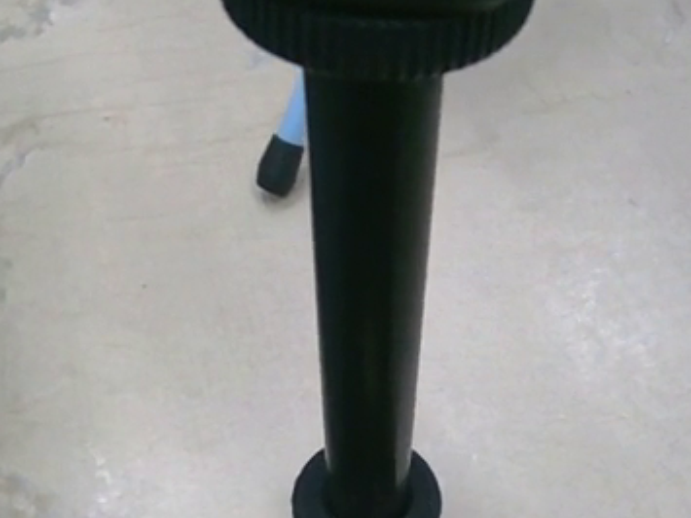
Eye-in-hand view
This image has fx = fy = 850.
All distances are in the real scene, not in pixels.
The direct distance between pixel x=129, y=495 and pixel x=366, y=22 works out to 12.6 in.
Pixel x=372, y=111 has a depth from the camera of 2.9 in.
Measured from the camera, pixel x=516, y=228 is 15.3 in away.
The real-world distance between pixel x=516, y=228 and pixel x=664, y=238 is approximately 2.6 in.
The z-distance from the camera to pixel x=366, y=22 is 2.6 in.
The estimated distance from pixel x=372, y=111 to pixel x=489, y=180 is 13.3 in.
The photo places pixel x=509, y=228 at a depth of 15.3 in.
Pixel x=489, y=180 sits 16.0 in from the camera.
